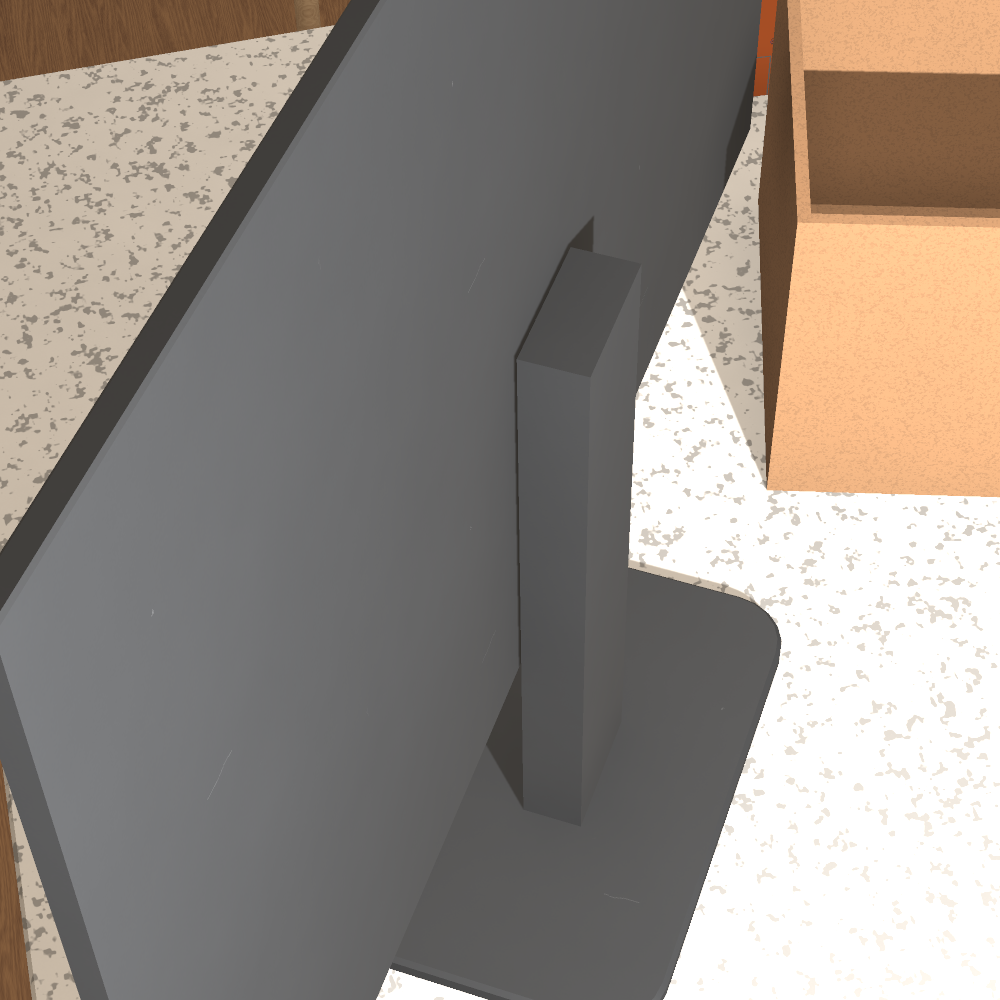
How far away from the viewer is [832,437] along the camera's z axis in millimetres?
1025

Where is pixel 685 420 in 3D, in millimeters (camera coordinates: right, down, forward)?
(89, -38, 1085)

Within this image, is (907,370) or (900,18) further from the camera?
(900,18)

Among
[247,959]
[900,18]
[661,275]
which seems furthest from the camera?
[900,18]

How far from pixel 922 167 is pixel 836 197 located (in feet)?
0.154

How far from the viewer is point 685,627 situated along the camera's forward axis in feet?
3.256

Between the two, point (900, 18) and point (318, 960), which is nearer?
point (318, 960)

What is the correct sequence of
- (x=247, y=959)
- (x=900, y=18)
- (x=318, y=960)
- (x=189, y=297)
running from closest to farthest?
1. (x=189, y=297)
2. (x=247, y=959)
3. (x=318, y=960)
4. (x=900, y=18)

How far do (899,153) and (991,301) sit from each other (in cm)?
21.4

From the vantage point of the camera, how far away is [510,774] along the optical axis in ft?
3.099

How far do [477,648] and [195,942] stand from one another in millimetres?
237

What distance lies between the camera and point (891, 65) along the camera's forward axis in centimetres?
110.4

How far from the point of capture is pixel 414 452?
644 mm

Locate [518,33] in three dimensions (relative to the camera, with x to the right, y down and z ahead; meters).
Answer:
(0.005, -0.132, 0.638)

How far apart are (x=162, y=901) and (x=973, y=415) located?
1.882 feet

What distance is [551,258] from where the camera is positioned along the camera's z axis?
2.441 feet

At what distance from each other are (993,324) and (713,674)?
192 mm

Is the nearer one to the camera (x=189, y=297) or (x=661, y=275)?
(x=189, y=297)

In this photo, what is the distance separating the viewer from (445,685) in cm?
75.2

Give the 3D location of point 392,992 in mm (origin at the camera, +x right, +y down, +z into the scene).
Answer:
(-43, 195, 892)

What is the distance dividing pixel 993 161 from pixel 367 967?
596 mm

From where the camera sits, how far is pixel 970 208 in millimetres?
1173

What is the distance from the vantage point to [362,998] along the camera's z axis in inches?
29.58
